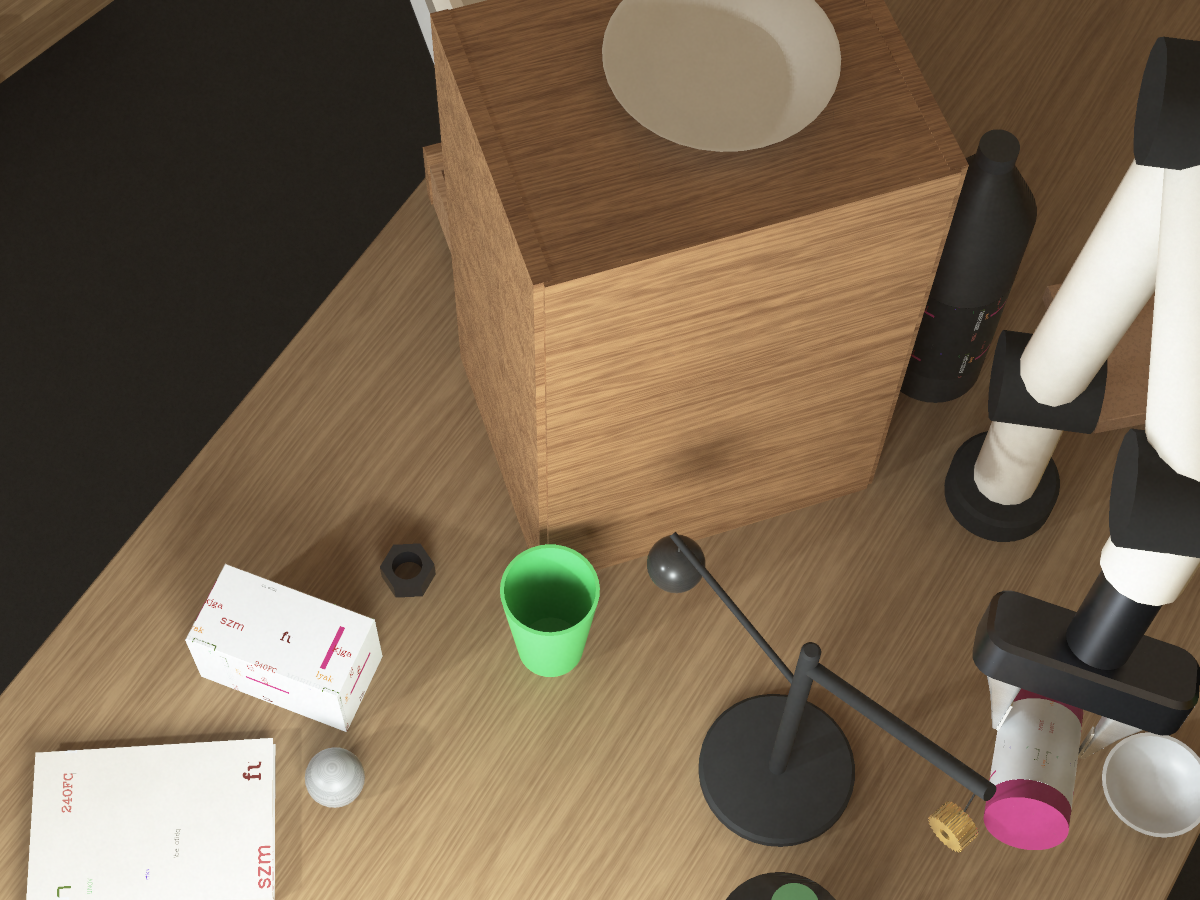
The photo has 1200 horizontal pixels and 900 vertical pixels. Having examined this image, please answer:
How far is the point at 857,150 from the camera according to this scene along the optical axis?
129.0 cm

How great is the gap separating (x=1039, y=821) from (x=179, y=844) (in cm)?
64.8

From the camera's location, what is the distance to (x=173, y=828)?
5.000ft

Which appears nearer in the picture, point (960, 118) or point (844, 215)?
point (844, 215)

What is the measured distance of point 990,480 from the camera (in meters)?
1.623

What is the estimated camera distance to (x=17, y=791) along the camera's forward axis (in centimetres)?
155.2

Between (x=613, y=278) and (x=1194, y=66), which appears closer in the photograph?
(x=1194, y=66)

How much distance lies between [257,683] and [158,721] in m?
0.092

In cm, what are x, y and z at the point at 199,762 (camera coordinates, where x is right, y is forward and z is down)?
(-31.1, 154.9, 24.3)

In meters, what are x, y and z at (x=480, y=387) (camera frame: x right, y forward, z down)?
(-0.099, 1.660, -0.052)

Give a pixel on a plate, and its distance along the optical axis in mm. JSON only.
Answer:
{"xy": [722, 68], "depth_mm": 1314}

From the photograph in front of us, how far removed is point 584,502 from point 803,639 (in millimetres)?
231

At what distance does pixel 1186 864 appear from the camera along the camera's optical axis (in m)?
2.184

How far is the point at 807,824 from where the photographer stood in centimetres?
153.5

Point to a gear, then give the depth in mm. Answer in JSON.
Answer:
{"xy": [953, 826], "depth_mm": 1297}

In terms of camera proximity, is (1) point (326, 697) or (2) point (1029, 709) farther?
(1) point (326, 697)

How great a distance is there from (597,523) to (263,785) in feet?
1.077

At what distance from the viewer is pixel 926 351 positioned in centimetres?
165.8

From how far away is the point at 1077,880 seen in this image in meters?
1.533
